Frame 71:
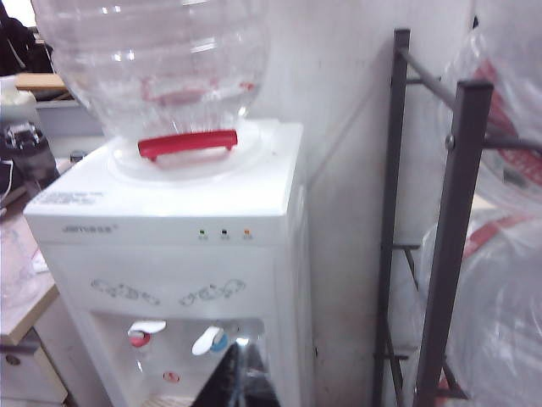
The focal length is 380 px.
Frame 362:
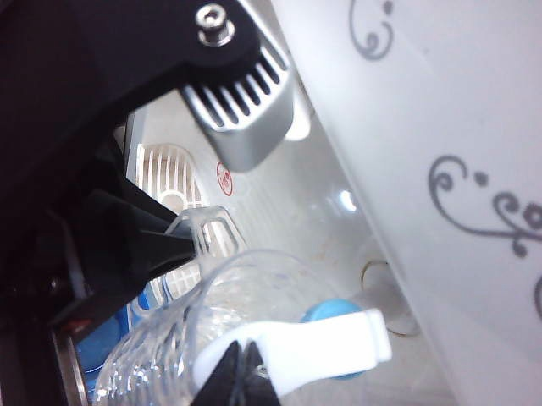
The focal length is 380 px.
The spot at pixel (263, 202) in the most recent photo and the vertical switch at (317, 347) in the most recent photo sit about 14.4 cm from each other.
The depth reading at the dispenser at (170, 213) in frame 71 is 40.5 cm.
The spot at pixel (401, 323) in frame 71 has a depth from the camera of 83.2 cm.
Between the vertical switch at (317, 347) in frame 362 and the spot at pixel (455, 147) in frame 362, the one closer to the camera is the spot at pixel (455, 147) in frame 362.
